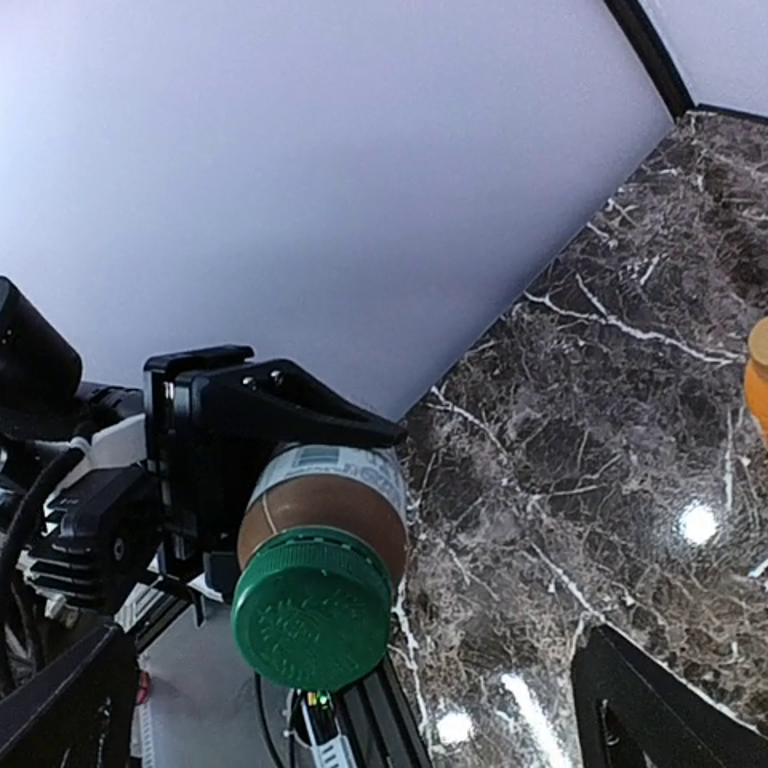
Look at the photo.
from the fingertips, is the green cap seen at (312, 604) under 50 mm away Yes
